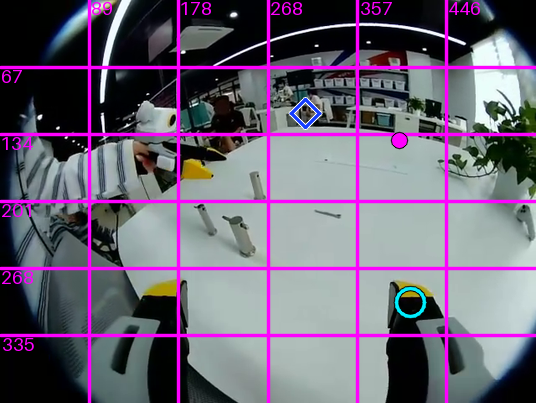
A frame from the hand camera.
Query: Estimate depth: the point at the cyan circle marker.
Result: Maybe 6.3 cm.
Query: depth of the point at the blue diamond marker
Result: 380.5 cm.
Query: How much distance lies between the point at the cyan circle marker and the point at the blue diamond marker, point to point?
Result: It's about 439.1 cm.
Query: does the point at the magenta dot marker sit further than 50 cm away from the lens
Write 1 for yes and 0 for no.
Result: 1
